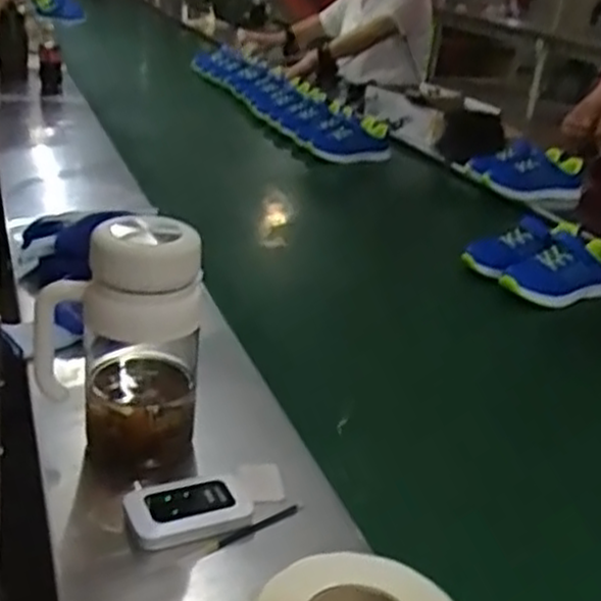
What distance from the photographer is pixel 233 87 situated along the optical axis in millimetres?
2263

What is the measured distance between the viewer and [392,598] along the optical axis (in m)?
0.515

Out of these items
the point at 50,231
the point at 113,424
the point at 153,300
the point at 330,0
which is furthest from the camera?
the point at 330,0

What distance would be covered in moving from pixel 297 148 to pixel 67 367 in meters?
1.086

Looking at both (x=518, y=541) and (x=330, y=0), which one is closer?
(x=518, y=541)

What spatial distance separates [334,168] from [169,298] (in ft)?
4.109

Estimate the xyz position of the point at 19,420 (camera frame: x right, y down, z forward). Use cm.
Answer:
(-33.2, 14.2, 91.9)

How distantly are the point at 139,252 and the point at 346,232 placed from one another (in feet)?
4.327

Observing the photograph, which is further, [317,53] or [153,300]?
[317,53]

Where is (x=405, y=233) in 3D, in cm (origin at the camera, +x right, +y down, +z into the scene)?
(25.6, -16.4, 190.5)

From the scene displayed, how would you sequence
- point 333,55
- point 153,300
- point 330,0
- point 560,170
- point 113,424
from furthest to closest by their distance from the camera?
1. point 330,0
2. point 333,55
3. point 560,170
4. point 113,424
5. point 153,300

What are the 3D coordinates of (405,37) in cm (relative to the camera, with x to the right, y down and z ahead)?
(31.7, -79.6, 236.7)

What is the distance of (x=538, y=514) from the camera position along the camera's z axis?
728 millimetres

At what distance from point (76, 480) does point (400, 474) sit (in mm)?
295

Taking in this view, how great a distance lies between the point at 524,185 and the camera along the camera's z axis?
63.24 inches

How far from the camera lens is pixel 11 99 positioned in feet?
7.059

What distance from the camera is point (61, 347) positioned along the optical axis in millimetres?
854

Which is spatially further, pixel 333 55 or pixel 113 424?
pixel 333 55

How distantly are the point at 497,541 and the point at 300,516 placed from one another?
0.618 feet

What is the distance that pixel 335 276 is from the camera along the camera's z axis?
1.962 m

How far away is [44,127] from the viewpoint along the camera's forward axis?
220.5 cm

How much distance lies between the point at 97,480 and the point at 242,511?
0.508 ft

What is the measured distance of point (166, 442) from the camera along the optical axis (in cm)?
69.0
